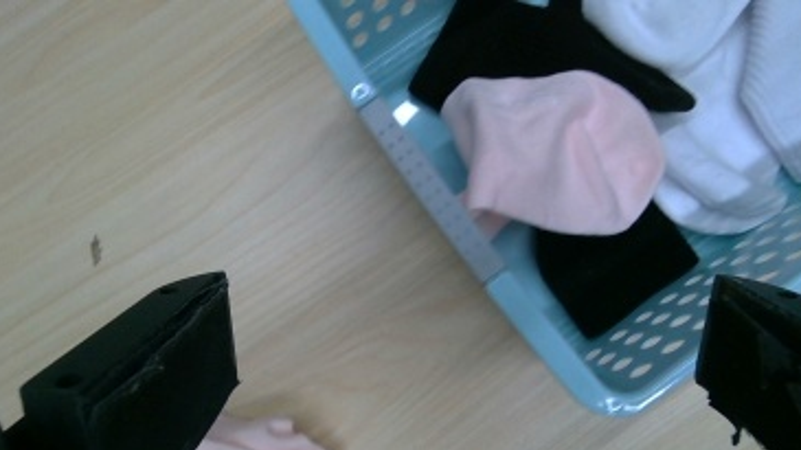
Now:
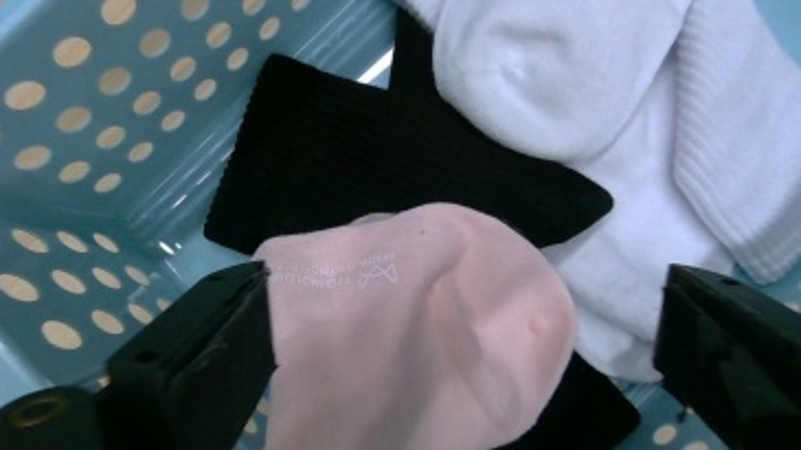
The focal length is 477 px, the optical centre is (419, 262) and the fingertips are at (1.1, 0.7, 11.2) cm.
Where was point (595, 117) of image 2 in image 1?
[690, 39]
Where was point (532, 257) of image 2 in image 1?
[639, 114]
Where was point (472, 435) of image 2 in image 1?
[589, 217]
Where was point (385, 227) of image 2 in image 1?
[543, 80]
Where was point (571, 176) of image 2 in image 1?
[668, 77]
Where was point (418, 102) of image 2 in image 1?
[567, 17]
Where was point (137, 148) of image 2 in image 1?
[384, 19]
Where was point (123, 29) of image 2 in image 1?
out of view
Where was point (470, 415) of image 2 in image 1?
[589, 205]
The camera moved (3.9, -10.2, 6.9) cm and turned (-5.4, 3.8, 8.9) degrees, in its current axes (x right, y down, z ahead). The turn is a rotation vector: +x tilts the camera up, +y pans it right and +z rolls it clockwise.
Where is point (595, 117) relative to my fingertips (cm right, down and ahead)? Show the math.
In image 1: (690, 39)
Lens distortion: small
With the camera's turn undone = (690, 39) rotated by (5.4, -3.8, -8.9) degrees = (621, -48)
Disparity in y = -48 - 117 = -165 px
Pixels from centre = -48 - 262 = -310 px
Depth = (focal length * move down - pixels from centre * move ahead) / disparity = (477 * (-10.2) - (-310) * 6.9) / (-165) = (-4865.4 - (-2139)) / (-165) = -2726.4 / (-165) = 16.5 cm
Right of the camera = (x - centre x) * depth / focal length = (595 - 419) * 16.5 / 477 = 6.1 cm
Down from the camera = (y - centre y) * depth / focal length = (117 - 262) * 16.5 / 477 = -5.0 cm
From the fingertips = (right, down, depth) - fingertips = (6.1, -5.0, 16.5) - (1.1, 0.7, 11.2) = (5.0, -5.7, 5.3) cm
Is that point where the fingertips would close? no
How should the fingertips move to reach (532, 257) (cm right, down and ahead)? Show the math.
In image 1: (639, 114)
Lens distortion: small
With the camera's turn undone = (639, 114) rotated by (5.4, -3.8, -8.9) degrees = (580, 37)
Disparity in y = 37 - 257 = -220 px
Pixels from centre = 37 - 262 = -225 px
Depth = (focal length * move down - pixels from centre * move ahead) / disparity = (477 * (-10.2) - (-225) * 6.9) / (-220) = (-4865.4 - (-1552.5)) / (-220) = -3312.9 / (-220) = 15.1 cm
Right of the camera = (x - centre x) * depth / focal length = (532 - 419) * 15.1 / 477 = 3.6 cm
Down from the camera = (y - centre y) * depth / focal length = (257 - 262) * 15.1 / 477 = -0.2 cm
From the fingertips = (right, down, depth) - fingertips = (3.6, -0.2, 15.1) - (1.1, 0.7, 11.2) = (2.5, -0.9, 3.9) cm
Is that point where the fingertips would close? no
